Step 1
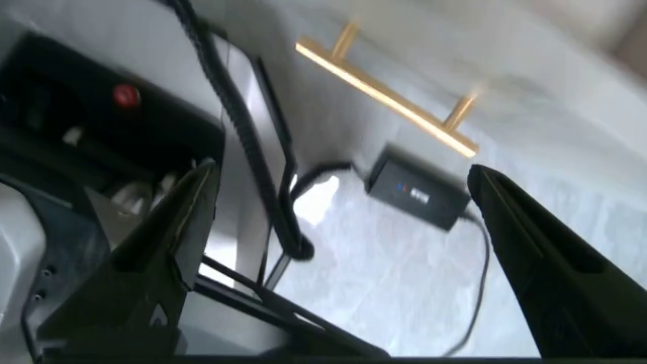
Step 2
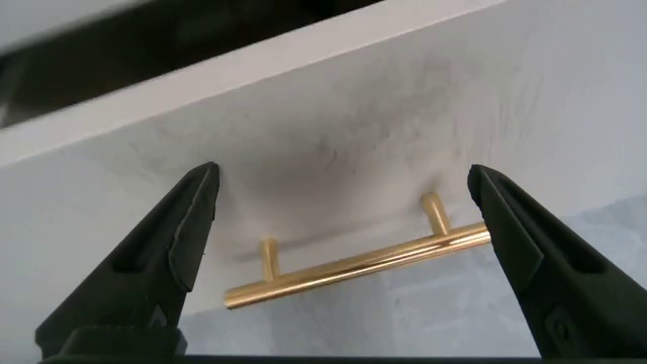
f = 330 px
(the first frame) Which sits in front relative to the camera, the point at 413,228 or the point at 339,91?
the point at 339,91
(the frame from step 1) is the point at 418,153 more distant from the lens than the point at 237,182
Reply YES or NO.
YES
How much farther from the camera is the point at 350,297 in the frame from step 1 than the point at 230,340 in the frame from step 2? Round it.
21 cm
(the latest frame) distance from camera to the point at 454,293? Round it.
58 cm
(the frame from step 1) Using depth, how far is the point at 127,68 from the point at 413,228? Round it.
62 cm
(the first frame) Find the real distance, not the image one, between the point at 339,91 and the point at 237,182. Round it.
29 cm
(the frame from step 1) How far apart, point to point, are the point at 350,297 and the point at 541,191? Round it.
52 cm
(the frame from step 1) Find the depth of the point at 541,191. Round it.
73 cm
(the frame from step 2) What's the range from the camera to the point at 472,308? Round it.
56 cm
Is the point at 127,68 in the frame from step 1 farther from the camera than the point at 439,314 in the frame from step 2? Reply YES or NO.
NO
